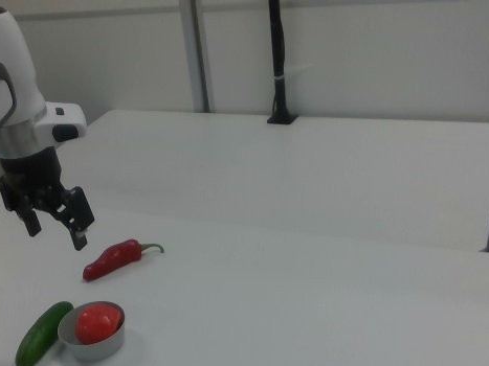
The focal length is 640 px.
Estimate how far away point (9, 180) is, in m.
0.869
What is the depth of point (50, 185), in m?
0.874
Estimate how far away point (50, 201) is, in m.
0.894
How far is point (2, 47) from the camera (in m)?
0.744
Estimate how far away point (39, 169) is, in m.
0.852
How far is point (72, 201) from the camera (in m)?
0.871
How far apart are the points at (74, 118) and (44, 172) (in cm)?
8.5
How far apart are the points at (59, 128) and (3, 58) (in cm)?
11.4
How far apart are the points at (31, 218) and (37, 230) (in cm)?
2.5
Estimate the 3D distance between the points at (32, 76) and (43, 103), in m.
0.045
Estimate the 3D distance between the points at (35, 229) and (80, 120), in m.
0.224
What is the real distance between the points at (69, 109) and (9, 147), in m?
0.098
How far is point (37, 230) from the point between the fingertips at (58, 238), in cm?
4.3
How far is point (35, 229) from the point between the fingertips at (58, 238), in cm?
4.4
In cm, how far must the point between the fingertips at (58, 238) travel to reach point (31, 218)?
5.2
